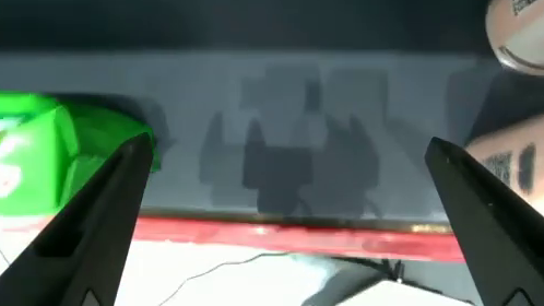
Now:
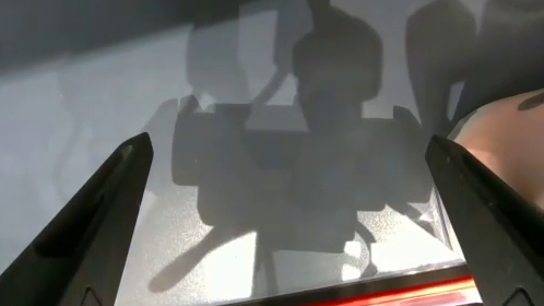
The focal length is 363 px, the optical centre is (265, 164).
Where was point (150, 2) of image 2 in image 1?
[323, 32]
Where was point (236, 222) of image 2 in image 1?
[340, 168]
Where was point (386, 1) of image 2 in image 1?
[457, 67]
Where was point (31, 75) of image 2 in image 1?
[239, 52]
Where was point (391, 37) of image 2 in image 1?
[456, 87]
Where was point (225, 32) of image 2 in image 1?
[362, 59]
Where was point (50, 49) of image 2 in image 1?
[256, 41]
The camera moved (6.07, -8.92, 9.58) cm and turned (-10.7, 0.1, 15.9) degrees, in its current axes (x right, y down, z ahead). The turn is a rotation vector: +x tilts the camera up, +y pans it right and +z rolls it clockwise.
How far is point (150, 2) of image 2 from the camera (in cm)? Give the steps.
In image 1: (323, 32)
Lens distortion: small
With the camera's turn undone = (323, 32) rotated by (10.7, -0.1, -15.9) degrees = (276, -63)
Disparity in x = 276 - 150 = 126 px
Pixels from centre = 276 - 265 = 11 px
Depth = (focal length × move right - pixels from centre × move ahead) / disparity = (363 × 6.07 - 11 × 9.58) / 126 = (2203.41 - 105.38) / 126 = 2098.03 / 126 = 16.7 cm
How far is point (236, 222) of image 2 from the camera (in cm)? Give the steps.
In image 1: (340, 168)
Lens distortion: small
With the camera's turn undone = (340, 168) rotated by (10.7, -0.1, -15.9) degrees = (330, 79)
Disparity in y = 79 - 222 = -143 px
Pixels from centre = 79 - 164 = -85 px
Depth = (focal length × move down - pixels from centre × move ahead) / disparity = (363 × (-8.92) - (-85) × 9.58) / (-143) = (-3237.96 - (-814.3)) / (-143) = -2423.66 / (-143) = 16.9 cm
